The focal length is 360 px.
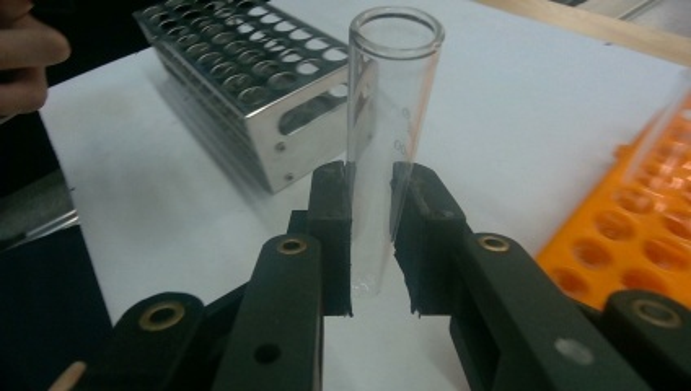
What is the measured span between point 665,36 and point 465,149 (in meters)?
0.314

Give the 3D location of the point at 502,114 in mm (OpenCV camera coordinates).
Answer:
(137, -70, 308)

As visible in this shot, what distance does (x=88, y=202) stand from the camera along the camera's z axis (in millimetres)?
293

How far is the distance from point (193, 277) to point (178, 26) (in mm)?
228

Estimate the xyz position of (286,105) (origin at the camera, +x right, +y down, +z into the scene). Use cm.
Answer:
(-3.9, -6.0, 23.4)

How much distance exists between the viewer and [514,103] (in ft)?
1.037

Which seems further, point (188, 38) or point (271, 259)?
point (188, 38)

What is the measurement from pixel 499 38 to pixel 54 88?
1.700 ft

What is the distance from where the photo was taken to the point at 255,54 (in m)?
0.267

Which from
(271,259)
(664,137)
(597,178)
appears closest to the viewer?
(271,259)

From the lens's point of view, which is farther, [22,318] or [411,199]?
[22,318]

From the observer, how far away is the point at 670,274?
0.508 ft

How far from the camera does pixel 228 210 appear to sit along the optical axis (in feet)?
0.888

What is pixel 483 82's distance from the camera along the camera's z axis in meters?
0.341

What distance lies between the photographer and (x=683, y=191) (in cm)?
18.2

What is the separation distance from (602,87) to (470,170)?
16.3 centimetres

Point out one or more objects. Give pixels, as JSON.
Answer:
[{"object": "glass tube", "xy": [388, 123]}]

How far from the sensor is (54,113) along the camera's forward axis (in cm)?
38.4
